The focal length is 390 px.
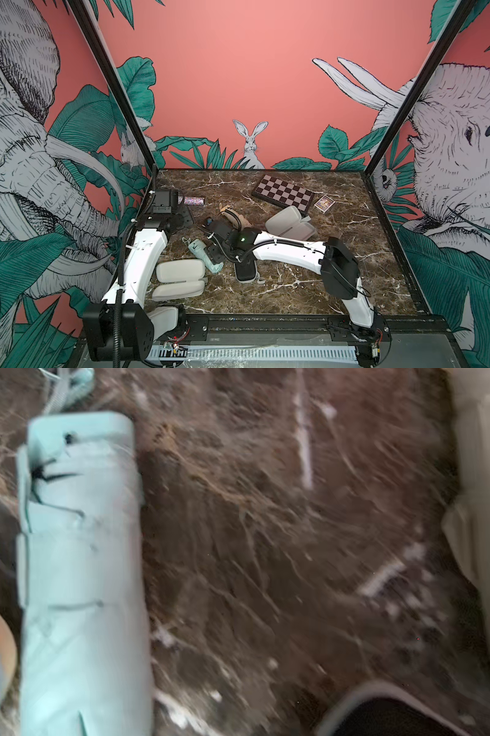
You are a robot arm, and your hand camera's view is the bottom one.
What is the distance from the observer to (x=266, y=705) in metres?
0.204

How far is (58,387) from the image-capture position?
189mm

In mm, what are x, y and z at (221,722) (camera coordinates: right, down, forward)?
(-14, 76, 198)

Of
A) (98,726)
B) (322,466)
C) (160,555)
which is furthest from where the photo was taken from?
(322,466)

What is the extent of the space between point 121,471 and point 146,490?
3.6cm

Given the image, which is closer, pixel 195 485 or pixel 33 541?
pixel 33 541

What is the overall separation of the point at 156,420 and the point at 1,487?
9.3 cm

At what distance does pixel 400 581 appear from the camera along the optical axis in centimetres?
22.2

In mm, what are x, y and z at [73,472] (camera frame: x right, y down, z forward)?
(-75, -32, 159)

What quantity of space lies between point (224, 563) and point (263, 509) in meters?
0.033

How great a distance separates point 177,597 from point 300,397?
121mm

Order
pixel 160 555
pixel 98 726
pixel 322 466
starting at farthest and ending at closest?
pixel 322 466, pixel 160 555, pixel 98 726

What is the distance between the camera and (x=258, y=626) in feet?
0.678

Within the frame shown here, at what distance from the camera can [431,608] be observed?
223 millimetres

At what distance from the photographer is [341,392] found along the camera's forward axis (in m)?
0.229

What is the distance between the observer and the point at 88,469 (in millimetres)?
160

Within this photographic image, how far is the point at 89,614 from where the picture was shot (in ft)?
0.501

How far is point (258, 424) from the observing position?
0.219m

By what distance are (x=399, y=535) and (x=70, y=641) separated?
0.548ft

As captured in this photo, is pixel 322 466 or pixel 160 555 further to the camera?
pixel 322 466

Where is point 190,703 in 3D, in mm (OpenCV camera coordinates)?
(-28, 69, 196)

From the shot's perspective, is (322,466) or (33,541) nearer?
(33,541)

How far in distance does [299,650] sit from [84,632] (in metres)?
0.107
